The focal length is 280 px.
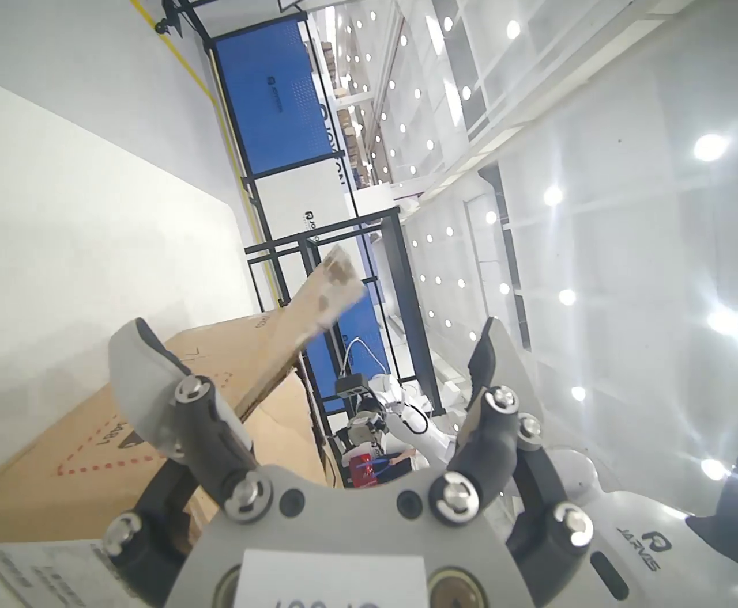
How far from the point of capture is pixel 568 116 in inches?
148.04

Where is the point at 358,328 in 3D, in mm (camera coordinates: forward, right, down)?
(3264, 73, 232)

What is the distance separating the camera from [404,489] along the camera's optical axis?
60mm

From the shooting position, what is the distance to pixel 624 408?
12.871ft

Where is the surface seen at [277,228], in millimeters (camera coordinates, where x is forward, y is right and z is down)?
(3073, -841, -896)

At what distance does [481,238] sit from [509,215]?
656mm

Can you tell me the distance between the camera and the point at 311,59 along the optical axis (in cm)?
280.9

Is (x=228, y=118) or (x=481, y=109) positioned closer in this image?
(x=228, y=118)

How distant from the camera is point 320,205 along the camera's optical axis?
9.990ft

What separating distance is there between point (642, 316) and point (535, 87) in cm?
350.0

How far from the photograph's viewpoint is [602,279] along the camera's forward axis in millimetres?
3910

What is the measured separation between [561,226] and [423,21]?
153.79 inches

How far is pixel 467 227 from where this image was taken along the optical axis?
18.598ft

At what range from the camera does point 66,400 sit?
0.216 meters

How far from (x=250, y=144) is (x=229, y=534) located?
3.543 metres

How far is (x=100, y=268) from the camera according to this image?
0.938 feet

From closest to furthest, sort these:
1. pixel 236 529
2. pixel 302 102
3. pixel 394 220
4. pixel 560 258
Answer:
pixel 236 529, pixel 394 220, pixel 302 102, pixel 560 258

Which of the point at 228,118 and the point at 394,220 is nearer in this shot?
the point at 394,220

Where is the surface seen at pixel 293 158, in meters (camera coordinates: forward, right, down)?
(2.951, -0.640, -1.632)

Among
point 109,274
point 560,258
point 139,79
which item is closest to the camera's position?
point 109,274

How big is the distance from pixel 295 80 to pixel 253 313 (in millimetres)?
3216

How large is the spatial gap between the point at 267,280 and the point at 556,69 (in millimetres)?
4593
